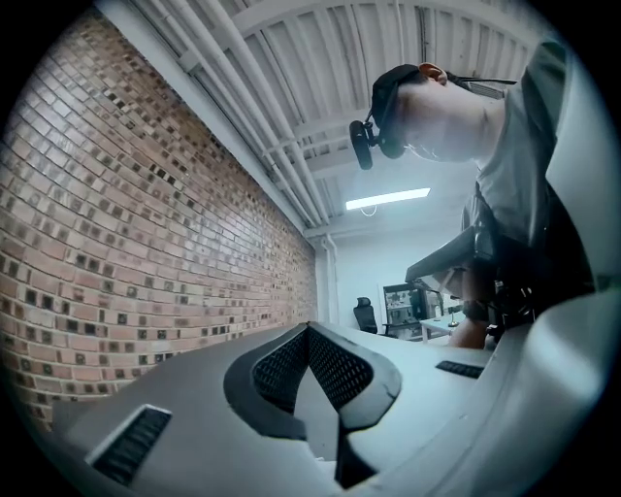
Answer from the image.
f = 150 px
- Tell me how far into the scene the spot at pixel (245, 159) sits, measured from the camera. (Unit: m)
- roughly 1.32 m
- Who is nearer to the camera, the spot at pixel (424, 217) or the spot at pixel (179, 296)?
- the spot at pixel (179, 296)
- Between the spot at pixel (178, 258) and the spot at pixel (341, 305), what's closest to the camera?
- the spot at pixel (178, 258)
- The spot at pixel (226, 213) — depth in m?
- roughly 1.04 m
